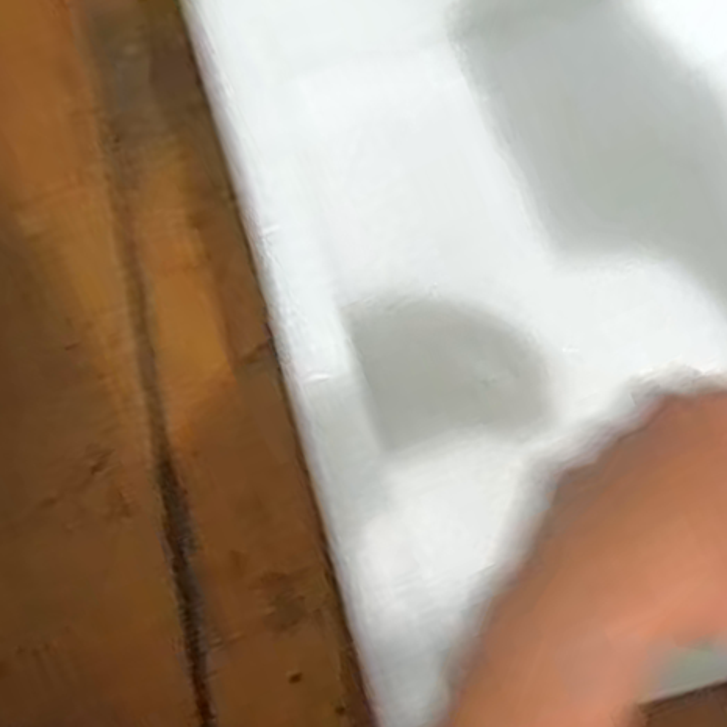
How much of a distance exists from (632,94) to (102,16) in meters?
0.324

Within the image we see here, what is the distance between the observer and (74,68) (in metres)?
0.729

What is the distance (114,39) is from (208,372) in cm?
21.8

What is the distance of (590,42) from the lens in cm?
65.5

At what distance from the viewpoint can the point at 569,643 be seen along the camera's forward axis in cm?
29.9

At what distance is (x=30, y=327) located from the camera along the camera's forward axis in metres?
0.670

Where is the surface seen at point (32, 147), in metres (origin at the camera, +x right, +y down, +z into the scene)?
(-0.191, -0.122, 0.710)

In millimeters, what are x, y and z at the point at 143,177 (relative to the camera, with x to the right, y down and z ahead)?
(-128, -106, 709)

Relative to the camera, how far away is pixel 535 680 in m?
0.298

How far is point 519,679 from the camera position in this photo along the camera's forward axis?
0.982 feet

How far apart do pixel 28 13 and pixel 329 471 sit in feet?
1.225

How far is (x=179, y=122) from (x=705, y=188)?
1.036 ft

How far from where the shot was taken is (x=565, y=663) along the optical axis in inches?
11.70

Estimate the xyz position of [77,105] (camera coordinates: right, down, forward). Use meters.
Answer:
(-0.166, -0.148, 0.721)

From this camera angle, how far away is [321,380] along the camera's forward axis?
0.555 meters

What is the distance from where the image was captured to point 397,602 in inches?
20.37

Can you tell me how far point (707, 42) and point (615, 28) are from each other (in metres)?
0.052
